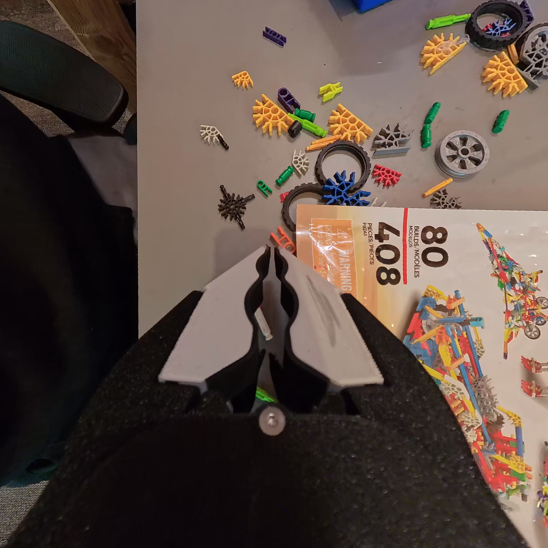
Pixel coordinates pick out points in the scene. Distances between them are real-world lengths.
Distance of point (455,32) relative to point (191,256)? ~30.7 cm
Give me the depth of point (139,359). ~6.9 cm
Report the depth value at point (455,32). ~20.6 cm
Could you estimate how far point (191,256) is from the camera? ~18.8 cm
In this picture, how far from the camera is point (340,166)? ~19.4 cm
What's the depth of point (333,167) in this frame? ~19.4 cm
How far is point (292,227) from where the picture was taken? ~18.2 cm
